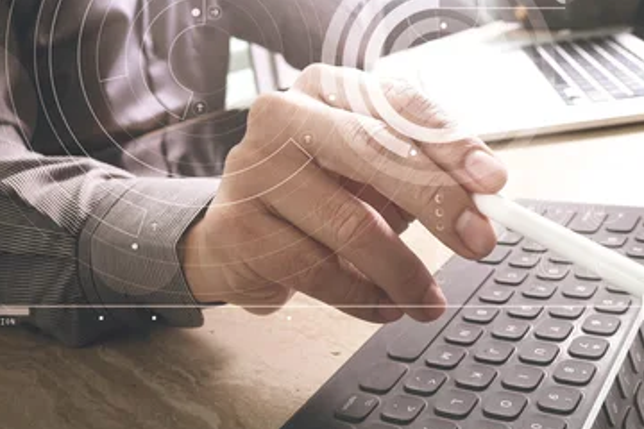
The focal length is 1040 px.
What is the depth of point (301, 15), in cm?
56.1
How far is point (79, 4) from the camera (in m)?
0.547
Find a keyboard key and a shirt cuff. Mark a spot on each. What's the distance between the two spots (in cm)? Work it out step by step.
Keyboard key: at (437, 326), depth ≈ 53.7 cm
Shirt cuff: at (144, 252), depth ≈ 55.8 cm
Offset in the image plane ≈ 16.1 cm
Depth offset = 55.8 - 53.7 = 2.1 cm
Straight-line distance = √(offset in the image plane² + depth offset²) = √(16.1² + 2.1²) = 16.2 cm
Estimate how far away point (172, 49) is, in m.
0.548
